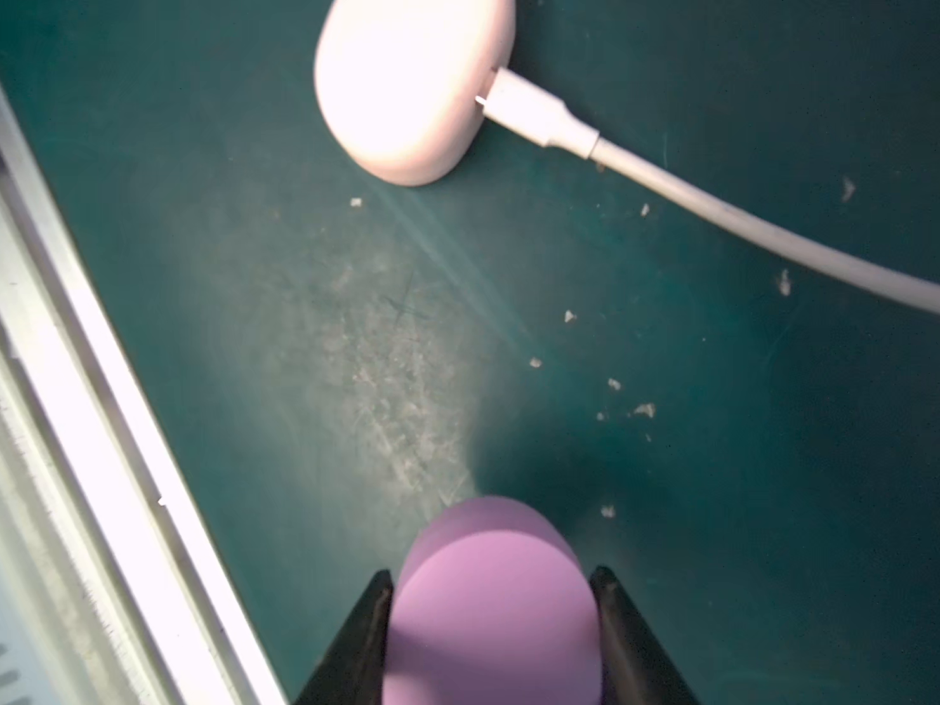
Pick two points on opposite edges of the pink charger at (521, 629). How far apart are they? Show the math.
Real size ≈ 3.8 cm
Endpoints: (388, 629), (598, 629)
Apparent size = 598 - 388 = 210 px
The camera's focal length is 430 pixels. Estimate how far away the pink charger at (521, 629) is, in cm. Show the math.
Distance = focal length · real size / apparent size = 430 · 3.8 / 210 = 7.8 cm
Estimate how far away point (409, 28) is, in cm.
9.9
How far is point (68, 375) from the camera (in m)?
0.152
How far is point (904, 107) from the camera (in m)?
0.109
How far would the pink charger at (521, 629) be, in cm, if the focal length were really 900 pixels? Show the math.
Distance = focal length · real size / apparent size = 900 · 3.8 / 210 = 16.3 cm
